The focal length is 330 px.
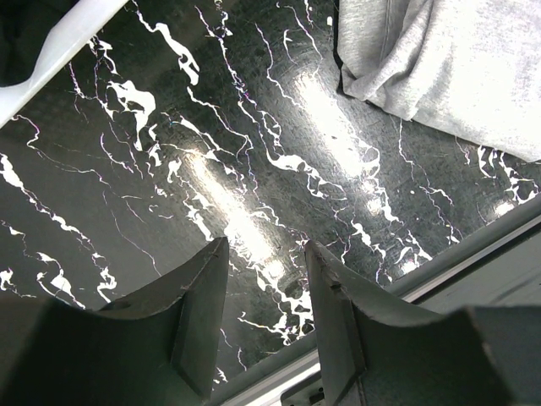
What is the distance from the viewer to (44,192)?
28.6cm

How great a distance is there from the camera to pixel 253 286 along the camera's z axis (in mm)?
338

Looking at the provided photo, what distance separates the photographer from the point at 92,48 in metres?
0.258

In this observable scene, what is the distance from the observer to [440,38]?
0.734ft

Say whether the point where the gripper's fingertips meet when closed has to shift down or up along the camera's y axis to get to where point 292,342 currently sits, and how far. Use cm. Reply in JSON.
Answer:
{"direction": "down", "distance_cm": 13.3}

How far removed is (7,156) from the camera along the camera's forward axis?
27.4cm

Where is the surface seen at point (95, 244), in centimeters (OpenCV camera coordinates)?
(-16.5, 3.6, 30.6)

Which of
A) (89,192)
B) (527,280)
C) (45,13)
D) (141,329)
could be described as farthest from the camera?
(527,280)

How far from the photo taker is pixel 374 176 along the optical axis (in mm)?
318

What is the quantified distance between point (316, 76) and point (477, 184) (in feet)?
0.654

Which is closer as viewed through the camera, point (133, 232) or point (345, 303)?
point (345, 303)

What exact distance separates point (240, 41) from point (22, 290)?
306 mm

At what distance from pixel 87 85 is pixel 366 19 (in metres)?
0.231

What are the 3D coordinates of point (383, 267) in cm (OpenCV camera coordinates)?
(11.9, 6.5, 35.0)

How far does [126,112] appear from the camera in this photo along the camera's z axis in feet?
0.902

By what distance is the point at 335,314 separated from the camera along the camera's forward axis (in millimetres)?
93

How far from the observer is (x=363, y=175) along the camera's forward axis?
12.44 inches

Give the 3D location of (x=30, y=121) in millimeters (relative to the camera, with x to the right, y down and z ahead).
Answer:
(-198, -70, 268)

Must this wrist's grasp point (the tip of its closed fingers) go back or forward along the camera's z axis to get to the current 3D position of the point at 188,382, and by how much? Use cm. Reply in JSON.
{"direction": "back", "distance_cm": 6.6}

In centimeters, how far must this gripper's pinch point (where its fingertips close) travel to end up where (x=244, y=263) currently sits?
18.6

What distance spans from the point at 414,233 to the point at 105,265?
310mm

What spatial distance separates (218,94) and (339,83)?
106 millimetres

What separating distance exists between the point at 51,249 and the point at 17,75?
195mm

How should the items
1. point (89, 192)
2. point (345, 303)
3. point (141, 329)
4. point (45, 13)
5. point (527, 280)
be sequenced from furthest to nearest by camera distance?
point (527, 280), point (89, 192), point (45, 13), point (345, 303), point (141, 329)

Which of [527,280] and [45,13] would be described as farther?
[527,280]

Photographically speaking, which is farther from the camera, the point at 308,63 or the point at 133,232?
the point at 133,232

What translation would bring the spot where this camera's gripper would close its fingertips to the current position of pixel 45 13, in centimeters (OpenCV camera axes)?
(-10.9, -11.4, 1.1)
